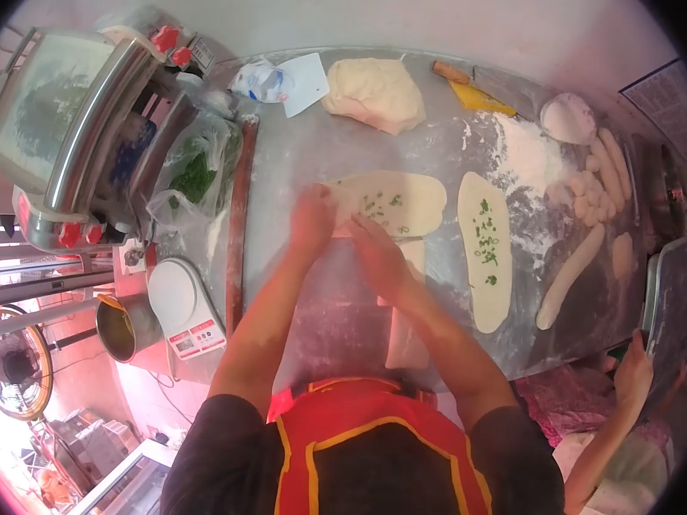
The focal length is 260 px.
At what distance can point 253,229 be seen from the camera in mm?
495

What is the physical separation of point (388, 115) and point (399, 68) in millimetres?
124

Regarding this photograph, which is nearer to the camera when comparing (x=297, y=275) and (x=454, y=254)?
(x=297, y=275)

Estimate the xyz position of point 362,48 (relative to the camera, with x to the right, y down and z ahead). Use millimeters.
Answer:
(49, -482, 467)

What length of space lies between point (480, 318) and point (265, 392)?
0.431m

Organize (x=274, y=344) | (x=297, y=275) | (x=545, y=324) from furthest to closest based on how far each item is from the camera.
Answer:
(x=545, y=324) → (x=297, y=275) → (x=274, y=344)

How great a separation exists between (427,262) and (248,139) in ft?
1.390

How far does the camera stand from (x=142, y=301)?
1.503ft

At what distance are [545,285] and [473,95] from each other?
0.467m

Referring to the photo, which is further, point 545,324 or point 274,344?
point 545,324

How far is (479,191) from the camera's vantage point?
474 mm

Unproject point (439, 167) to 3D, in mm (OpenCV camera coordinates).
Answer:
(192, -180, 479)

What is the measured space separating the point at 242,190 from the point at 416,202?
33.1 centimetres

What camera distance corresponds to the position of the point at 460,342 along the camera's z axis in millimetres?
336

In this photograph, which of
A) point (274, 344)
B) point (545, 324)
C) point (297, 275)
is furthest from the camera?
point (545, 324)

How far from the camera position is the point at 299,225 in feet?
1.238

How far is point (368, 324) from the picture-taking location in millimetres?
496

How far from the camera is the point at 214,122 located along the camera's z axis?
345mm

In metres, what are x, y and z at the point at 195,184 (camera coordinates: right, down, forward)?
(-0.303, -0.151, 0.466)

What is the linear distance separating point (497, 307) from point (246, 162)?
0.588 metres

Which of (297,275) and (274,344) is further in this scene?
(297,275)

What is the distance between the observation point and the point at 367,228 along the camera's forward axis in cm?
40.7

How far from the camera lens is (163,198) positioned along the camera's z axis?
0.354 metres
